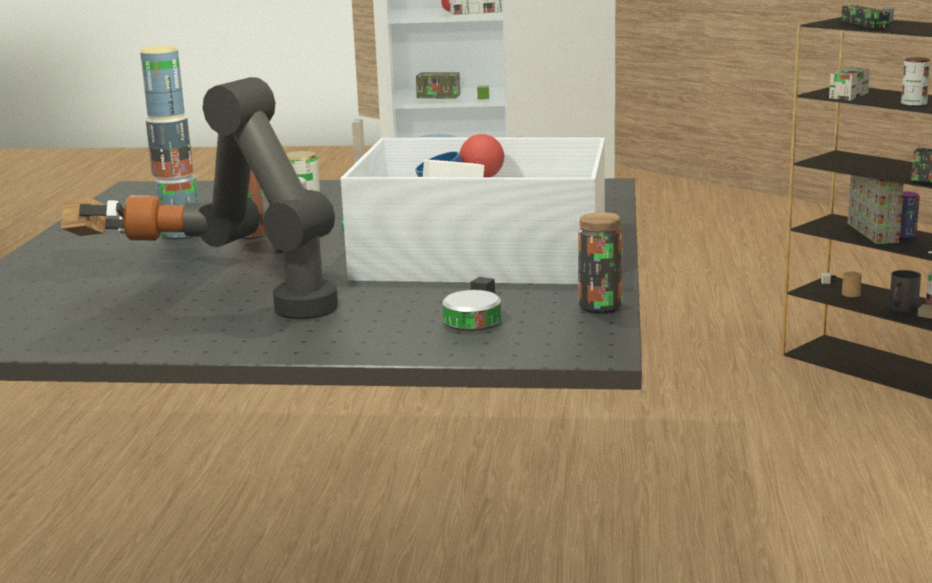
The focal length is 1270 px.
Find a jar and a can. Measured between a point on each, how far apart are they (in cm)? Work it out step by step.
Jar: at (600, 262), depth ~ 184.1 cm
Can: at (472, 310), depth ~ 181.0 cm
Difference in the image plane ~ 19.8 cm
Depth difference = 184.1 - 181.0 = 3.1 cm
Total distance = sqrt(difference in the image plane**2 + depth difference**2) = sqrt(19.8**2 + 3.1**2) = 20.0 cm
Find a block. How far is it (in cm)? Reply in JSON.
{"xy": [79, 221], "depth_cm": 209.4}
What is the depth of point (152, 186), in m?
2.714
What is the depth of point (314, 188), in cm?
240.2
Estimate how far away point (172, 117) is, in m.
2.261
